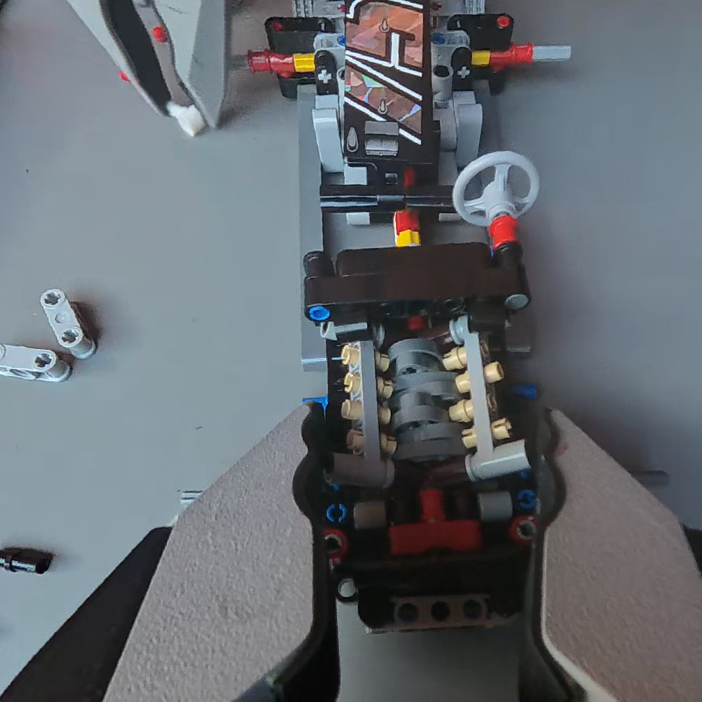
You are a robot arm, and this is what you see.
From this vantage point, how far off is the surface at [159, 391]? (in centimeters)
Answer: 18.5 cm
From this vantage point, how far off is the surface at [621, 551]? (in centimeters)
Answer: 7.6 cm
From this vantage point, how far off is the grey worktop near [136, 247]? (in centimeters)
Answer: 21.6 cm
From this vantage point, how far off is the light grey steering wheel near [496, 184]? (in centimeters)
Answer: 14.6 cm
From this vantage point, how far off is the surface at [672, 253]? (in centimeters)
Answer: 19.4 cm
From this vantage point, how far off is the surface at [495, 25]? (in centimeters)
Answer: 20.4 cm
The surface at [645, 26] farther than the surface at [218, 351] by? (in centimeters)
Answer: 6.4 cm
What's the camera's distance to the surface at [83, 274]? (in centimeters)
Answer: 21.2 cm
